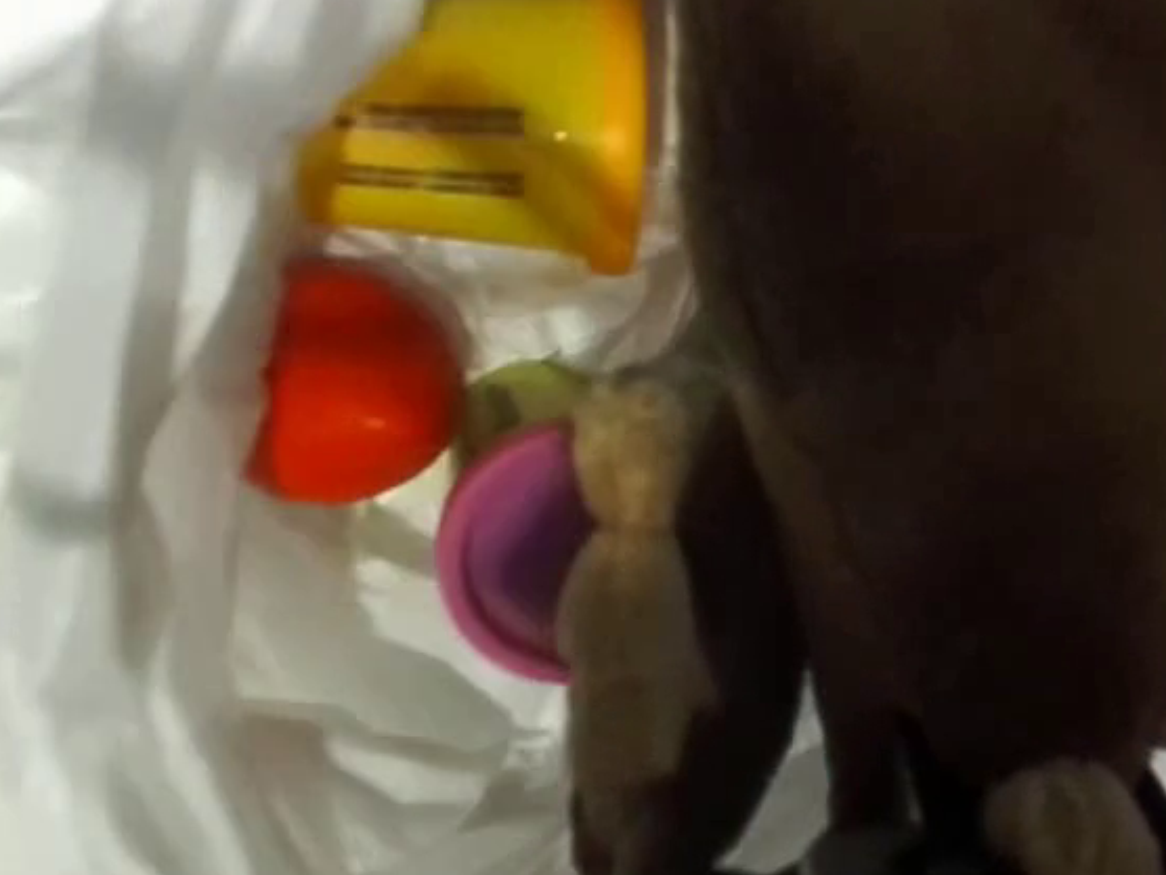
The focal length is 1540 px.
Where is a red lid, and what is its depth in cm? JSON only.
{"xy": [353, 387], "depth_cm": 25.5}
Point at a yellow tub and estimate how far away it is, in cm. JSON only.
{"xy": [483, 114], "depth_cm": 24.4}
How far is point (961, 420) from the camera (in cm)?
14.2
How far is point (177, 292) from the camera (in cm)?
19.4
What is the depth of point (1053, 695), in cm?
13.8
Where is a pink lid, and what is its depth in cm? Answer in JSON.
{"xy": [506, 550], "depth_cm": 26.7}
